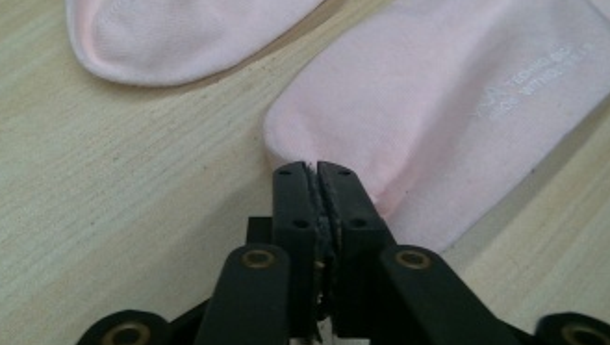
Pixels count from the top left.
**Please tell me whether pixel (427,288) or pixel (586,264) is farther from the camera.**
pixel (586,264)

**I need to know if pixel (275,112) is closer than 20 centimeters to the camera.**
yes

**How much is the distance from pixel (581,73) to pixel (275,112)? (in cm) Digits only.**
9.4

